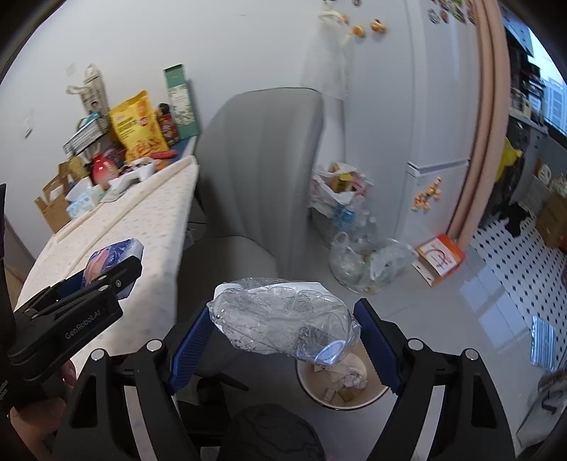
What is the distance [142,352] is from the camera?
2.46 inches

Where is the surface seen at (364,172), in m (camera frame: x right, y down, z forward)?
(0.415, -0.364, 1.027)

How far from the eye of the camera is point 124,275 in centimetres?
12.9

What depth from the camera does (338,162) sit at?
1152 millimetres

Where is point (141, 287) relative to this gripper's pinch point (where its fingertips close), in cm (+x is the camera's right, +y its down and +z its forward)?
(-19.8, 2.5, 12.2)

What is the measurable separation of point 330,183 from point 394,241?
0.457 meters

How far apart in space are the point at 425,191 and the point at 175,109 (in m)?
1.119

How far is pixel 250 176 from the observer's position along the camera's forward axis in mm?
587

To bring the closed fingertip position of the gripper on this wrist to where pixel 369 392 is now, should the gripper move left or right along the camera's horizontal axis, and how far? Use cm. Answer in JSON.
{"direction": "right", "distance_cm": 24.3}

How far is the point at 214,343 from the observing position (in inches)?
19.45

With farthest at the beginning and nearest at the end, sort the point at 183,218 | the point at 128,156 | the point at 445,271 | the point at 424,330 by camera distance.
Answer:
the point at 445,271 → the point at 424,330 → the point at 128,156 → the point at 183,218

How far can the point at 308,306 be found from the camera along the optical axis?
10.4cm

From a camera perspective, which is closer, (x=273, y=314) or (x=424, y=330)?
(x=273, y=314)

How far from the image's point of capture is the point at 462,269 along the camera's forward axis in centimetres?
95.5

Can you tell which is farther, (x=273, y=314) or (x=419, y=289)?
(x=419, y=289)

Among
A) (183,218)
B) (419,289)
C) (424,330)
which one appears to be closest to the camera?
(183,218)

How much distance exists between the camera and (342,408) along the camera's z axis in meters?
0.356

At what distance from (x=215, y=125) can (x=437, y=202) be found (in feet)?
3.198

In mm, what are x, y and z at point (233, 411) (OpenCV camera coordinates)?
(-206, 691, 679)

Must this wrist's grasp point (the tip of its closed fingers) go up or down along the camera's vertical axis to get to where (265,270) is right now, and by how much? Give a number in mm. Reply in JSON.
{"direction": "down", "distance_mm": 43}

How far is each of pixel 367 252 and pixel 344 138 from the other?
0.636 meters

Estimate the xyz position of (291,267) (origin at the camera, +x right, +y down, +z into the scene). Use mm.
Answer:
(17, 52, 469)

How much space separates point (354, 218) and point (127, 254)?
0.940 metres

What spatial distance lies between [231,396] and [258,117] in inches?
39.71

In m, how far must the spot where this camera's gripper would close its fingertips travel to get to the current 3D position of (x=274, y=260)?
0.524

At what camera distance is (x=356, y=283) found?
97.6 cm

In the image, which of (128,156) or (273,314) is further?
(128,156)
